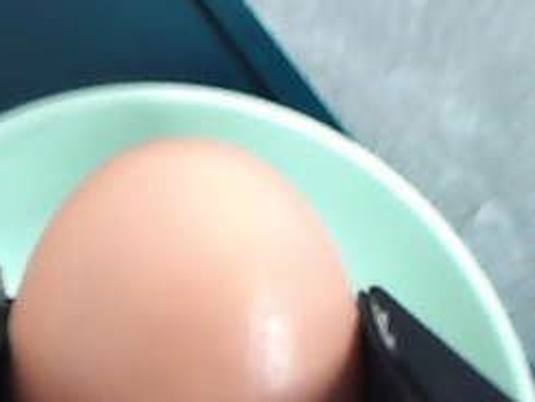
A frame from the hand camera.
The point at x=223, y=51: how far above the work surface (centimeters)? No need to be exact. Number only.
0

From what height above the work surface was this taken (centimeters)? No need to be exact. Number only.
24

